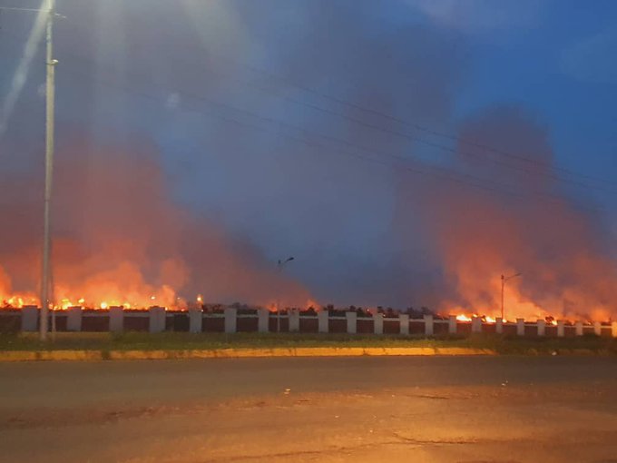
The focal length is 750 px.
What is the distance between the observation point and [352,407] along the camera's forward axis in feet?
36.4

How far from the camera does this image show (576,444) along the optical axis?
8.84m

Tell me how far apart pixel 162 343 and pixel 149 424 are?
11031mm

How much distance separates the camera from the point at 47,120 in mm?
19312

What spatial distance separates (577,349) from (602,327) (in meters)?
32.4

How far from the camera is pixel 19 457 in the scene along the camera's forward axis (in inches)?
293

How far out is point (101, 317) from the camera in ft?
122

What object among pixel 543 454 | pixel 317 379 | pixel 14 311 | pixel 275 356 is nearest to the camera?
pixel 543 454

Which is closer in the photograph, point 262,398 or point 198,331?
point 262,398

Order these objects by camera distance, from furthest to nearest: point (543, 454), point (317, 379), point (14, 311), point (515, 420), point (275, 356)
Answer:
point (14, 311) > point (275, 356) > point (317, 379) > point (515, 420) > point (543, 454)

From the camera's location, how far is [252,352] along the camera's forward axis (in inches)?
729

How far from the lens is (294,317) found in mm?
41688

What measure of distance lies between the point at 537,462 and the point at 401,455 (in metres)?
1.40

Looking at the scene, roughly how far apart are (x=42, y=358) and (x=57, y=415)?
6955 mm

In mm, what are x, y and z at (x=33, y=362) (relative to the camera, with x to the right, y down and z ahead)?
(-5763, 2744, 15773)

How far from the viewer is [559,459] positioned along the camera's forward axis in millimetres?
7965

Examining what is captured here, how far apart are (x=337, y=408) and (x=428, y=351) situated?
10.5m

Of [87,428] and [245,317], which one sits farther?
[245,317]

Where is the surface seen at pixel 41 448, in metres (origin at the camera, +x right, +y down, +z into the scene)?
(-2.80, 2.26, 7.89)

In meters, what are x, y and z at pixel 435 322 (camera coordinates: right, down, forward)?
(7.92, 5.71, 47.19)

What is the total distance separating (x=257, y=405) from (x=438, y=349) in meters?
11.4

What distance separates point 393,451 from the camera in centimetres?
807
